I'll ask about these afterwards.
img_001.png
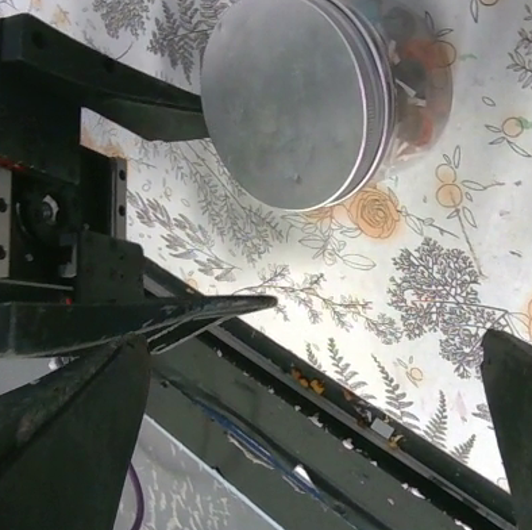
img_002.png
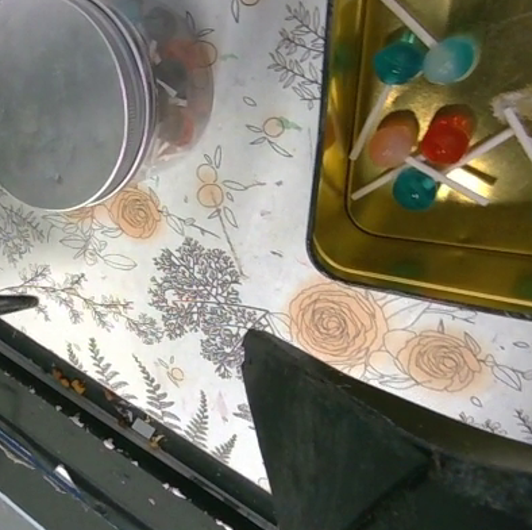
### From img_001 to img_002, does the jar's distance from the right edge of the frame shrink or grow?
Grow.

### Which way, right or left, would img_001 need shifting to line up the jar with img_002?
Left.

